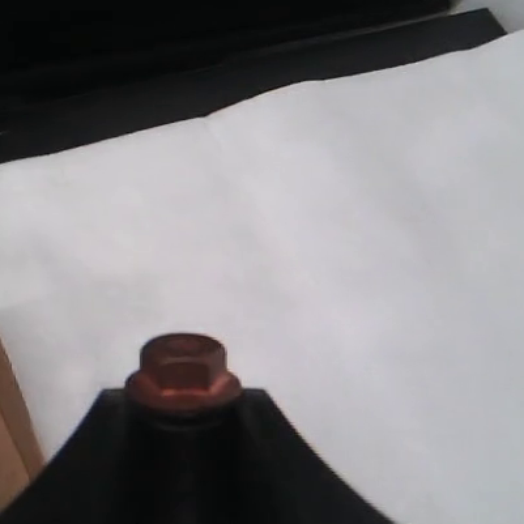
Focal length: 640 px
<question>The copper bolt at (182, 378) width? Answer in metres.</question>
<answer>about 0.017 metres</answer>
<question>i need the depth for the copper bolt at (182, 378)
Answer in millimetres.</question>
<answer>about 107 millimetres</answer>
